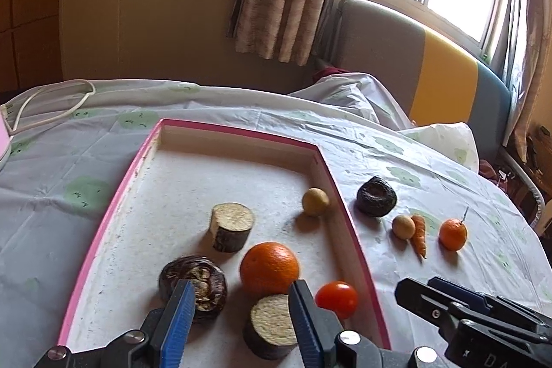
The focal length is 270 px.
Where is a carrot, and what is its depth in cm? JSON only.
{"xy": [417, 240], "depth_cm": 25.0}
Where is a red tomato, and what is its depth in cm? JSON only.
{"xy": [337, 296], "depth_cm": 16.4}
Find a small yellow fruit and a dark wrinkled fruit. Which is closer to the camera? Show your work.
Small yellow fruit: pixel (316, 200), depth ≈ 24.2 cm
Dark wrinkled fruit: pixel (209, 283), depth ≈ 15.7 cm
Compare the depths: 15.7 < 24.2
Closer to the camera: dark wrinkled fruit
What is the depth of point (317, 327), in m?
0.08
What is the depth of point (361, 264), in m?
0.19
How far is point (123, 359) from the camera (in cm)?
6.1
